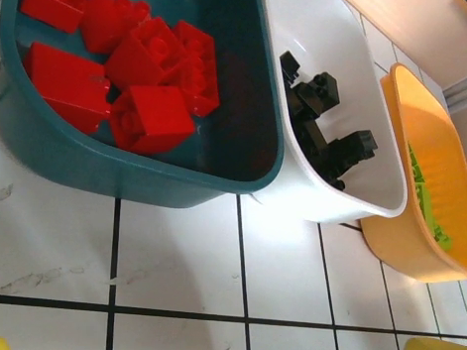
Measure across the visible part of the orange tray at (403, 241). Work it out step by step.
Actual size ≈ 22.6 cm
Edges: (386, 76), (435, 280)
Size in the image = √((435 − 386)² + (280 − 76)²) = 210 px
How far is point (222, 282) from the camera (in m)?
0.264
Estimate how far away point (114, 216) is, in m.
0.229
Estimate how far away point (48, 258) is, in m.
0.198
